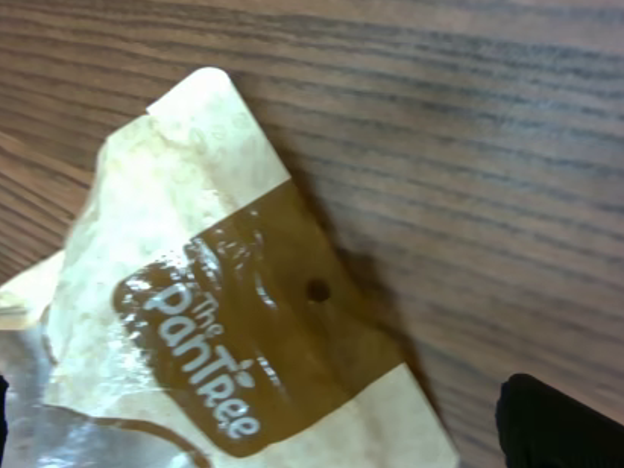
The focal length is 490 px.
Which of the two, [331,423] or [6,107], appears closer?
[331,423]

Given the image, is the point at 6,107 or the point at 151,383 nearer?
the point at 151,383

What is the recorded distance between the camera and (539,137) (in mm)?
154

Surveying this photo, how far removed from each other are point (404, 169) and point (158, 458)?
12.4 cm

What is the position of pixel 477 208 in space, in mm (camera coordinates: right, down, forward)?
(51, -8, 160)

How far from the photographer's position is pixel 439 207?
0.532 feet

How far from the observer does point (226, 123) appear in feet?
0.495

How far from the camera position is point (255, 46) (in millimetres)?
168

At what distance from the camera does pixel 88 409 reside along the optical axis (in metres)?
0.156

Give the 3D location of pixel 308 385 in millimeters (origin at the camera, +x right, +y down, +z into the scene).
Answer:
(-1, 46, 154)

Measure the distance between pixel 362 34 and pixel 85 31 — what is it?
0.351 ft

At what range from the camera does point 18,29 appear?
7.35 inches

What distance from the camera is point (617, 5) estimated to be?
0.145m

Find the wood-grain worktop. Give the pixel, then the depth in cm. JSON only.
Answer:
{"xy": [510, 128], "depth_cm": 15.5}

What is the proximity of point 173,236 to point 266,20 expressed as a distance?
0.081m

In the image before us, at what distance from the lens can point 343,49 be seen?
162mm

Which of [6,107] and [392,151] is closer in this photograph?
[392,151]

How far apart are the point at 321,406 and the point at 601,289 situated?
9.1cm
